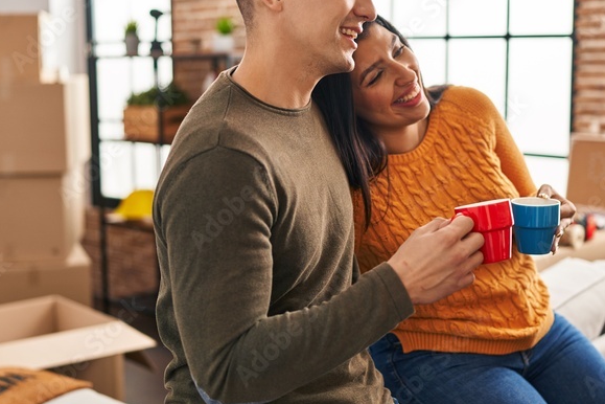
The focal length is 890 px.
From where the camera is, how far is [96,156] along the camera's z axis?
6.31m

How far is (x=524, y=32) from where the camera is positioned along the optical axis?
4.14 m

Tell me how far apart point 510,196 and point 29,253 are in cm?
368

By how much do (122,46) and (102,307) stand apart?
173 centimetres

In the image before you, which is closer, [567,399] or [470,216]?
[470,216]

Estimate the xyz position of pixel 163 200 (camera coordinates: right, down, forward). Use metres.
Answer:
(-0.18, 0.00, 1.18)

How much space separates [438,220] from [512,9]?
312 cm

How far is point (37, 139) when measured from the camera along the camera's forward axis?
186 inches

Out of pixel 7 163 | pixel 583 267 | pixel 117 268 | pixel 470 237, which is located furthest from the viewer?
pixel 117 268

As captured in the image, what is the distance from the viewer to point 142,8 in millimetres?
5917

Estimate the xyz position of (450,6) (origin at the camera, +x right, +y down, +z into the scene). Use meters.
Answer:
(0.74, -0.97, 4.41)

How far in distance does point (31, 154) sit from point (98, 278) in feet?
5.13

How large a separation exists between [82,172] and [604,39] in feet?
12.4

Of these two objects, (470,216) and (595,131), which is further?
(595,131)

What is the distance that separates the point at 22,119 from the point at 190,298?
3807mm

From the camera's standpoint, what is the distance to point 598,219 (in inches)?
135

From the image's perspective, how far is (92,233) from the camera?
6.15 meters

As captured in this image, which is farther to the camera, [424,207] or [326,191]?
[424,207]

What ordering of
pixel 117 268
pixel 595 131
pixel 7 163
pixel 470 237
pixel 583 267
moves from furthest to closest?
pixel 117 268
pixel 7 163
pixel 595 131
pixel 583 267
pixel 470 237

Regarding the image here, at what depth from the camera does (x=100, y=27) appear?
6.19 metres

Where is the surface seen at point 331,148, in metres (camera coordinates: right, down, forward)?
(0.05, -0.09, 1.45)

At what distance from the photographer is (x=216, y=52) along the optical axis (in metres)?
4.97

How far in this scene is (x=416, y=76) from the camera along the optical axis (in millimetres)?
1624
